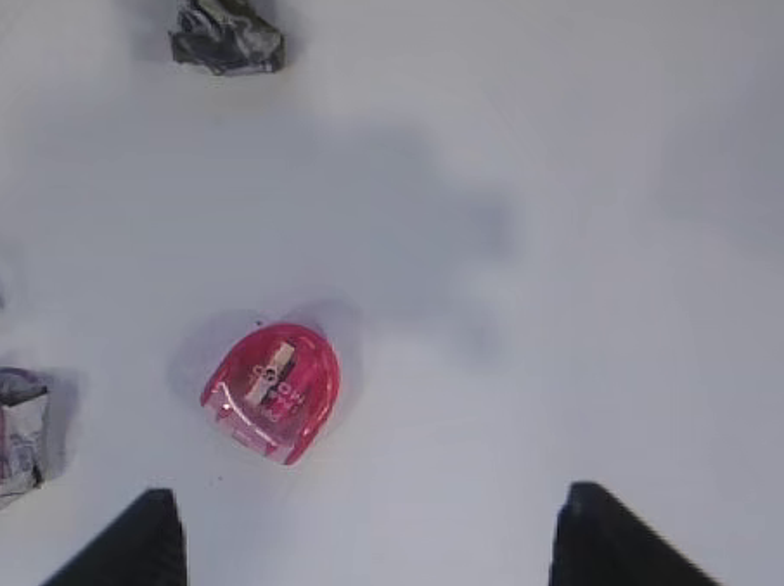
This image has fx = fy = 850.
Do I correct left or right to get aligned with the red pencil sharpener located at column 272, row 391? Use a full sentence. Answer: Measured against the claw, the red pencil sharpener located at column 272, row 391 lies left.
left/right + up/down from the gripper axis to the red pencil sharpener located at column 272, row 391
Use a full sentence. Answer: The in-plane displacement from the gripper axis to the red pencil sharpener located at column 272, row 391 amounts to 2.6 centimetres to the left and 5.0 centimetres down.
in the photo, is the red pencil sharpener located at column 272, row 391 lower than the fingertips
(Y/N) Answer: N.
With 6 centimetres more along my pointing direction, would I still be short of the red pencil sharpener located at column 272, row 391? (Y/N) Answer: Y.
